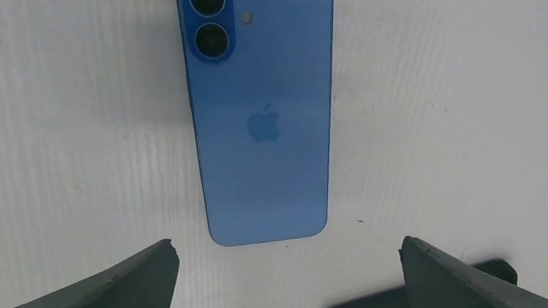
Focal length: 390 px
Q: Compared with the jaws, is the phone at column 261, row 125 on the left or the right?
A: Left
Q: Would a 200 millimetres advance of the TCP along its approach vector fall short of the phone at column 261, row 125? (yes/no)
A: No
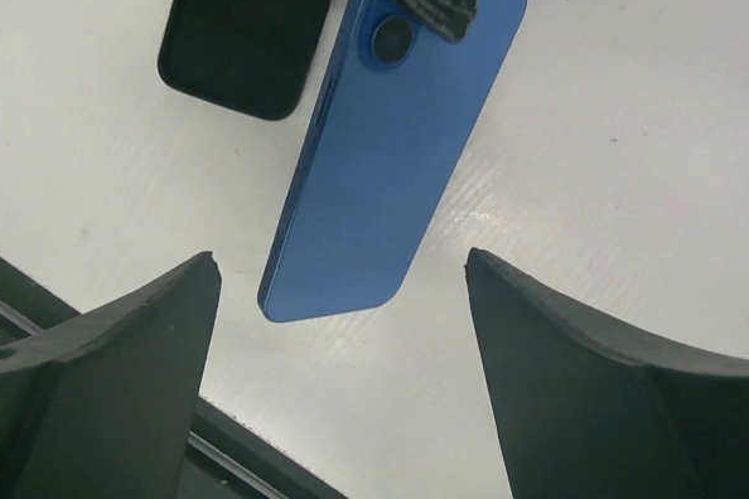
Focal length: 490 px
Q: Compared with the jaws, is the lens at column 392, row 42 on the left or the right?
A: Right
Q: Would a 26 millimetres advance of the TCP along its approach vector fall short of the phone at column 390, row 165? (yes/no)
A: Yes
